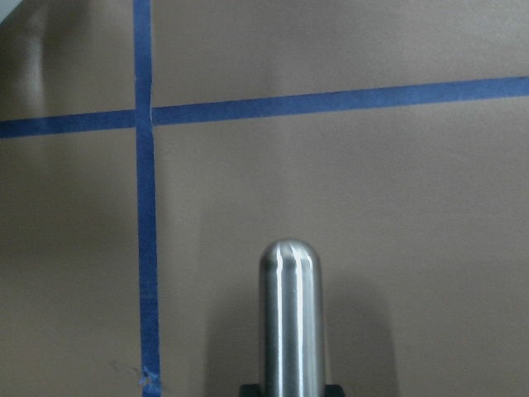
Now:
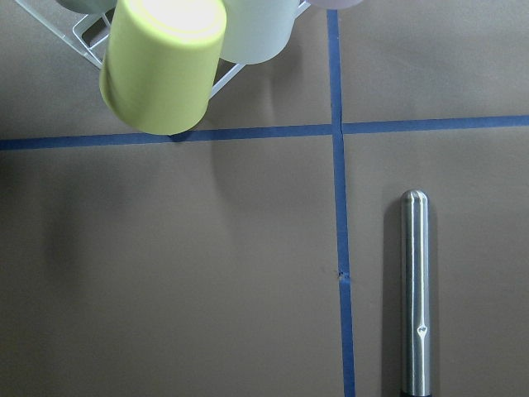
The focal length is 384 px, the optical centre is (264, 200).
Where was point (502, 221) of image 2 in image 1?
[441, 281]
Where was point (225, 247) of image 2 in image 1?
out of view
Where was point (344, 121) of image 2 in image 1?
[155, 105]
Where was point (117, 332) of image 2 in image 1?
out of view
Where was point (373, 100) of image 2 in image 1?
[204, 66]
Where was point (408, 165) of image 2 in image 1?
[265, 177]
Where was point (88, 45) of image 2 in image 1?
out of view
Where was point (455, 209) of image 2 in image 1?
[351, 259]
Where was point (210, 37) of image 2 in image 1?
out of view
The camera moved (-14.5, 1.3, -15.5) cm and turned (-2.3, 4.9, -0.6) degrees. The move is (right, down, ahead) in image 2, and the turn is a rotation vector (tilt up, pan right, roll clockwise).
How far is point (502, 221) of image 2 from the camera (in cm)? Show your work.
In image 1: (441, 281)
Lens distortion: small
With the camera's turn undone = (441, 281) rotated by (2.3, -4.9, 0.6) degrees = (401, 264)
Disparity in x = 401 - 502 = -101 px
Pixels from centre = 401 - 264 = 137 px
Depth = (focal length · move right - pixels from centre · move ahead) / disparity = (384 · (-14.5) - 137 · (-15.5)) / (-101) = (-5568 - (-2123.5)) / (-101) = -3444.5 / (-101) = 34.1 cm
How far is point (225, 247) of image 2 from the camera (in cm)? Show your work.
In image 1: out of view, so can't triangulate
Depth ≈ 34.9 cm
